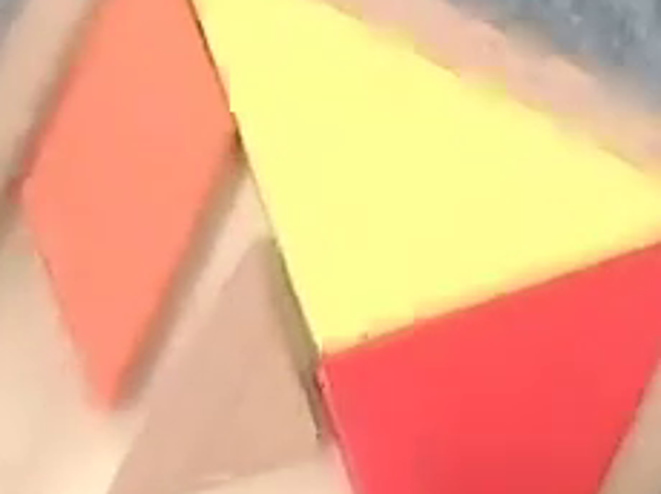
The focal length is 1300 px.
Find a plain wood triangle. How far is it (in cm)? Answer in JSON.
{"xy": [231, 403], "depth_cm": 19.7}
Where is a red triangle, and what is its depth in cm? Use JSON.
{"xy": [492, 403], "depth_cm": 20.0}
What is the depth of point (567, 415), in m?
0.201
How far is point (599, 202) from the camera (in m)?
0.204
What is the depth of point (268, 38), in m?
0.199
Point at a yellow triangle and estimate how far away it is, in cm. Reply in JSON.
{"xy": [406, 159], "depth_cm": 20.1}
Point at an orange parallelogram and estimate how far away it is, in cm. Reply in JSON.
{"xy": [125, 170], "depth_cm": 19.4}
